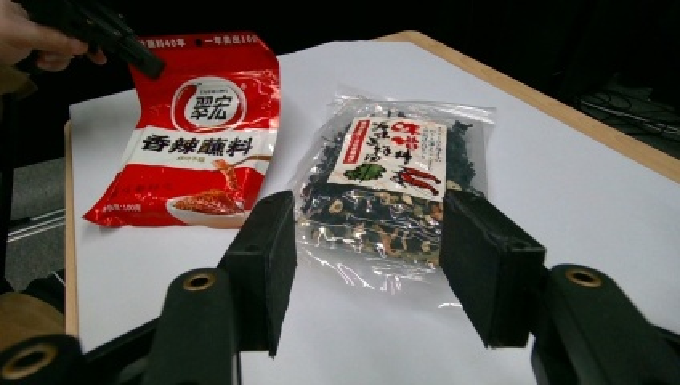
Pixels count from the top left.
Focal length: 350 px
> distance from camera to the red packet at [196, 133]?
approximately 36 cm
> Depth comparison between the spot at [190, 108] and the spot at [409, 336]: which is farther?
the spot at [190, 108]
> What's the spatial distance between the spot at [409, 336] and the red packet at [196, 133]?
approximately 29 cm
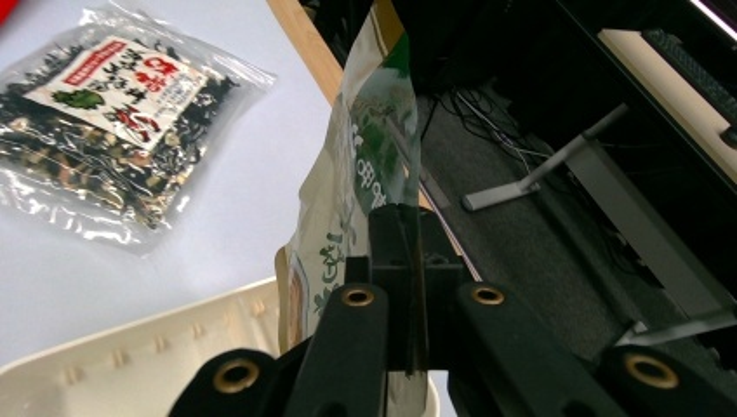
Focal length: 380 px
> distance from camera to the spot at [557, 214]?
approximately 179 cm
> Depth comparison between the spot at [416, 280] and the spot at [577, 292]: which is farther?
the spot at [577, 292]
> What's the spatial distance between the spot at [546, 245] and the spot at [577, 292]?
approximately 23 cm
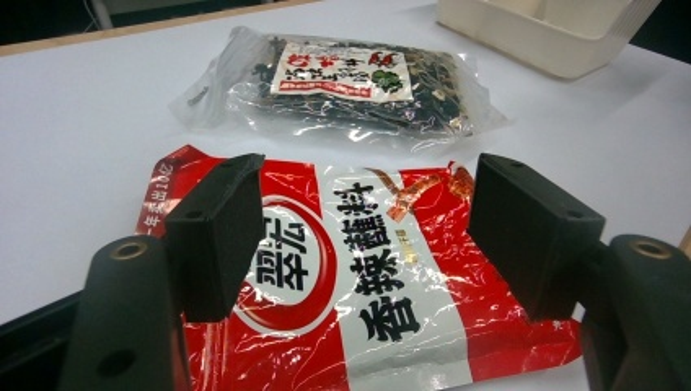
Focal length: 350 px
> distance from camera to the red packet at [367, 285]?
approximately 19 cm
> Depth comparison between the spot at [140, 173] and the white tray at [538, 31]: which is farther?
the white tray at [538, 31]
> What's the spatial distance between the red packet at [367, 285] and the spot at [140, 261]?
approximately 13 cm
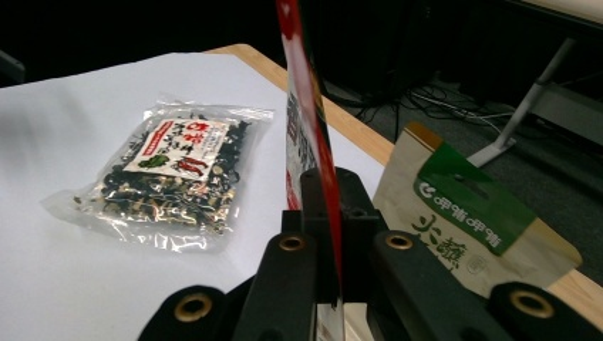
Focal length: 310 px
> distance from camera to the green label at [467, 213]?
approximately 21 cm
> Depth comparison between the spot at [534, 56] and the spot at [467, 283]: which is farther?
the spot at [534, 56]
> What's the spatial distance between the green label at [467, 213] and the spot at [54, 203]?
approximately 41 cm
